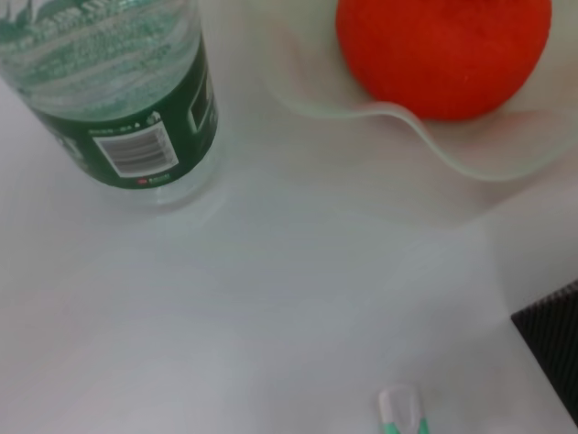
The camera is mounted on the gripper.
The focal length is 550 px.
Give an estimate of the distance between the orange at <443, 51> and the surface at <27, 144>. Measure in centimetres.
About 17.6 centimetres, straight-line.
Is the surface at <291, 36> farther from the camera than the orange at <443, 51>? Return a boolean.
true
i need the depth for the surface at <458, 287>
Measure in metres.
0.227 metres from the camera.
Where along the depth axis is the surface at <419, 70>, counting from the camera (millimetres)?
Depth: 221 millimetres.
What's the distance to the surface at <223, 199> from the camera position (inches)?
Estimated at 9.3 inches.
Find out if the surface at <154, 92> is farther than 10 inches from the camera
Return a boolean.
false
